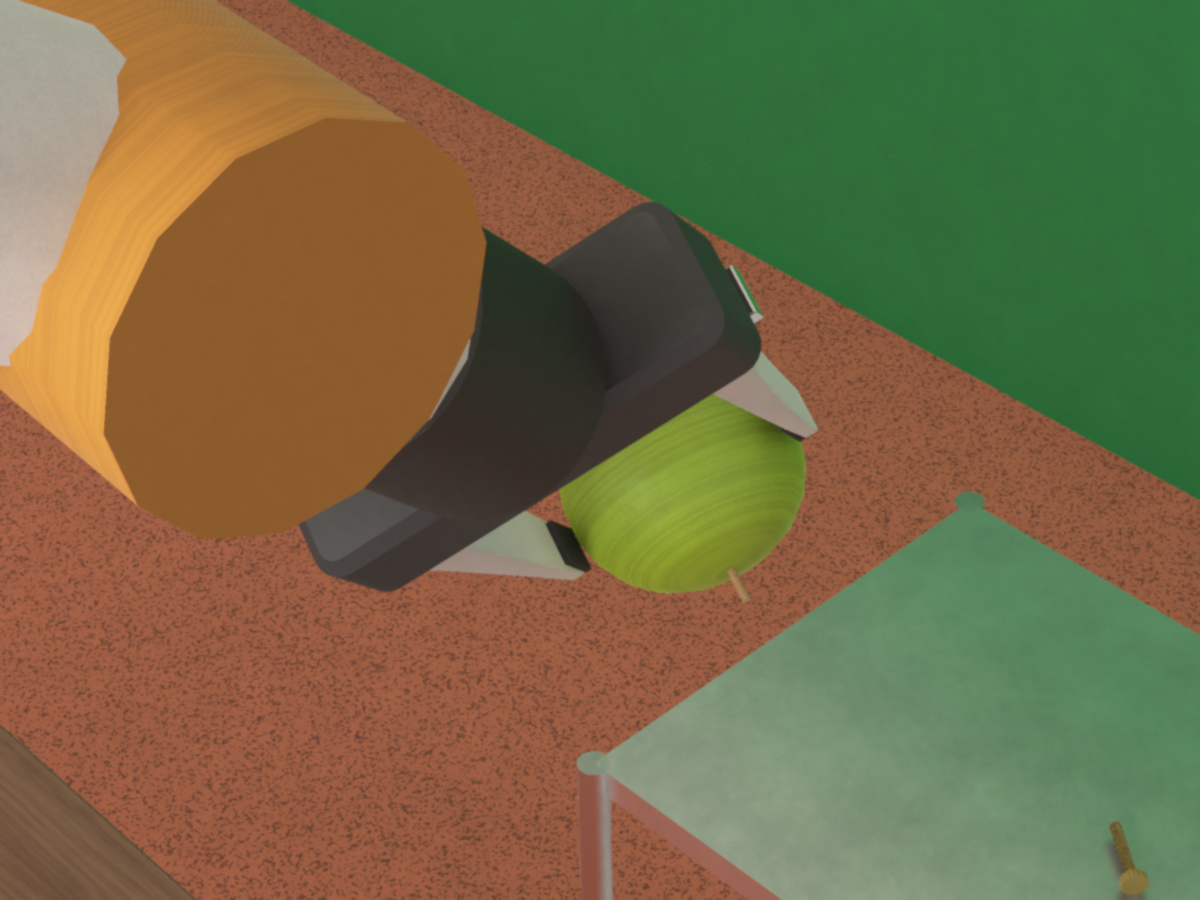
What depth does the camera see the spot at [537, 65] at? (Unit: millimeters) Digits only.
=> 3253
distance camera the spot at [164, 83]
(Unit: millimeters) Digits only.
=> 469
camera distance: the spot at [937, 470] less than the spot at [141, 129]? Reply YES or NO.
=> NO.
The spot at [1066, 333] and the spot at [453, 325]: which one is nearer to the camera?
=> spot at [453, 325]
